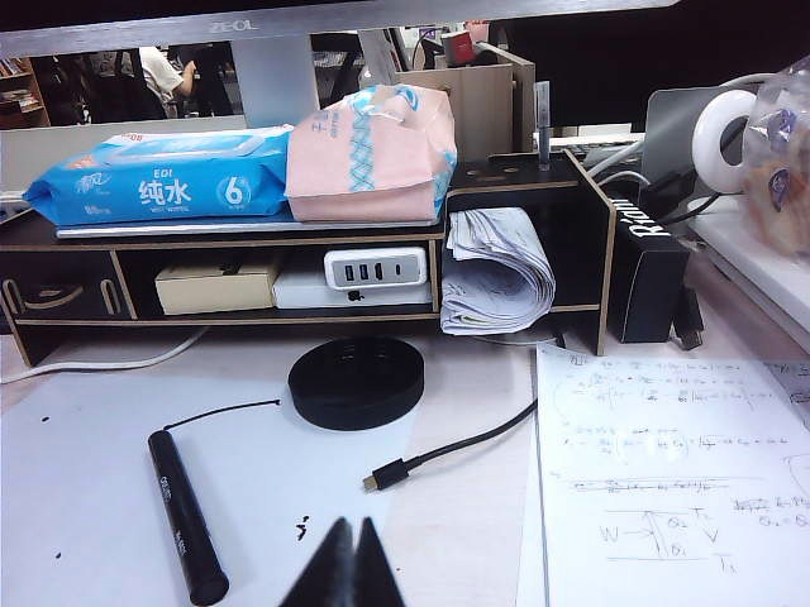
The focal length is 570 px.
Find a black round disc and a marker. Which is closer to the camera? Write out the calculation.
Black round disc: pixel (355, 378), depth ~ 42.3 cm
Marker: pixel (186, 511), depth ~ 31.4 cm
Depths: 31.4 < 42.3
Closer: marker
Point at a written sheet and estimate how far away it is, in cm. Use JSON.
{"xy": [671, 479], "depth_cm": 32.7}
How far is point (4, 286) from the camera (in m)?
0.45
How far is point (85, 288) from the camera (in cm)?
45.2
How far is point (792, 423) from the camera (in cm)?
36.5
